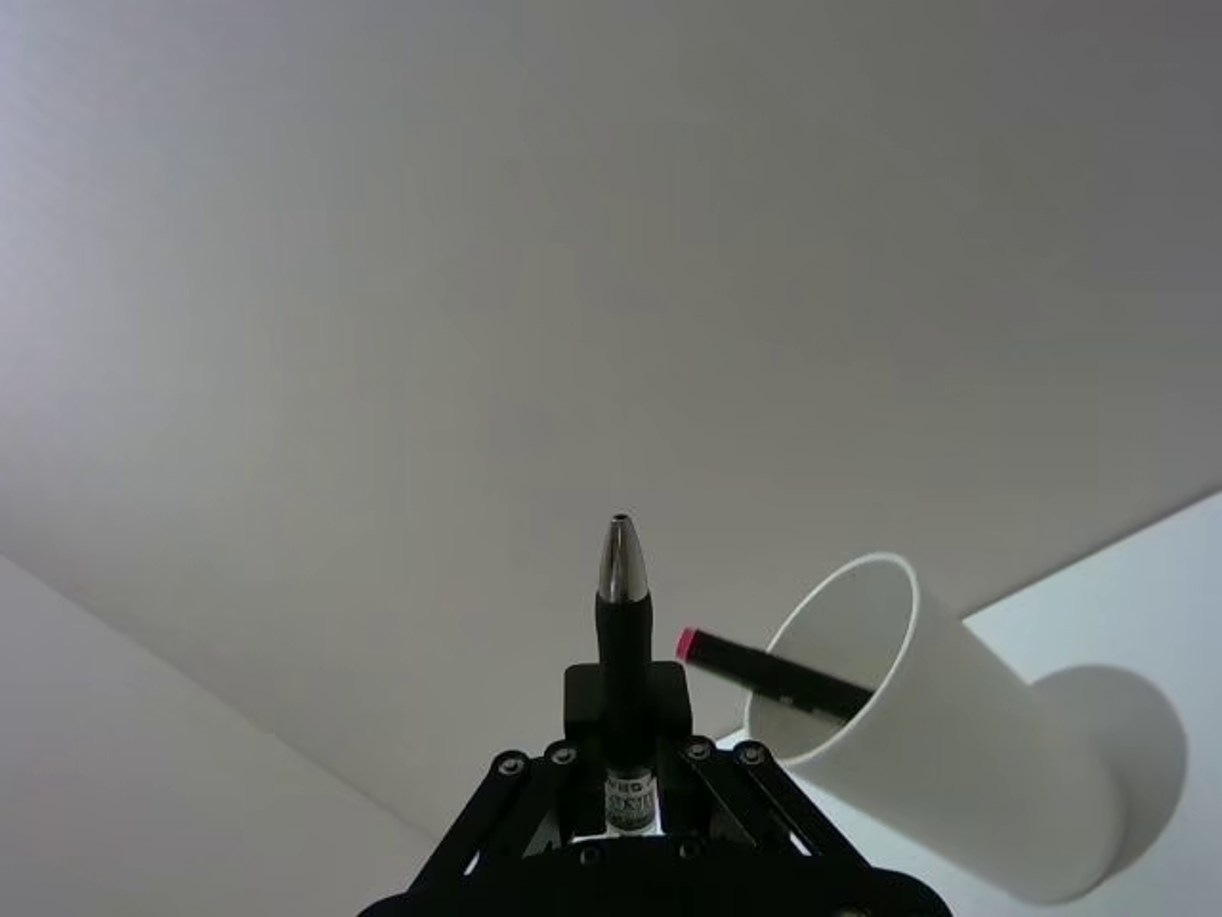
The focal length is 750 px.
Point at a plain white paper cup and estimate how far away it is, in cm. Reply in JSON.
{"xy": [957, 755], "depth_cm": 23.4}
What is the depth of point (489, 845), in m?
0.13
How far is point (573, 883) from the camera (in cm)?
10.6
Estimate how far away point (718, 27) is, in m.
0.27
